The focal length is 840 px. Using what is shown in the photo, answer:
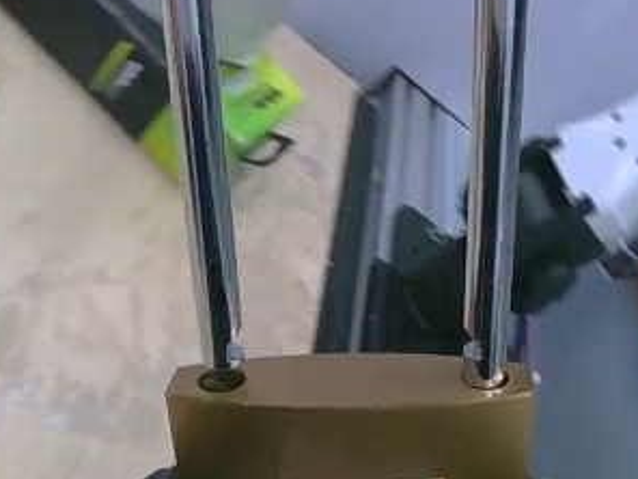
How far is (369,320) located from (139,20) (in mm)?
229

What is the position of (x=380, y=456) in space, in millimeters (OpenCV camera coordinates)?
(9, 33, 126)

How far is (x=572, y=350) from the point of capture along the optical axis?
71.3 centimetres

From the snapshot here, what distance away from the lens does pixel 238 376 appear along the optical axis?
0.435 feet

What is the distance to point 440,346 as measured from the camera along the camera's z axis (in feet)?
1.898

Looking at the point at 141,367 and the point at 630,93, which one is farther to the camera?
the point at 630,93

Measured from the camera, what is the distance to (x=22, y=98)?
1.581 feet

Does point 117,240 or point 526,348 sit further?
point 526,348

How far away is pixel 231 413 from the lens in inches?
4.98

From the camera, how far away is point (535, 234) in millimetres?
491

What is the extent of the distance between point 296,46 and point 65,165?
304 mm

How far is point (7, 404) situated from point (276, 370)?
0.873ft

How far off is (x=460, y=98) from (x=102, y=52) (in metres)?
0.420

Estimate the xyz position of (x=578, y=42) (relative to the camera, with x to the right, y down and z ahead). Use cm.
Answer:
(23.7, -17.8, 77.2)

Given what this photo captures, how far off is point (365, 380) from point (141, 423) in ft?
0.958

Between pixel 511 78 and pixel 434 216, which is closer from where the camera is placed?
pixel 511 78

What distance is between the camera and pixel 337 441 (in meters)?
0.125

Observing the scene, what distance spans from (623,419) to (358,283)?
0.297 m

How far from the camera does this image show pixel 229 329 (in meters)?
0.130

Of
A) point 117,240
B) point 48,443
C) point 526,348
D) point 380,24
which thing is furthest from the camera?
point 380,24

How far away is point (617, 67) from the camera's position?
785 millimetres

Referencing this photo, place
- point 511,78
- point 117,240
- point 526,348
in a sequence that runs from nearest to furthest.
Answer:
point 511,78, point 117,240, point 526,348

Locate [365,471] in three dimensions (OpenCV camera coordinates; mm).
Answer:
(7, 36, 126)
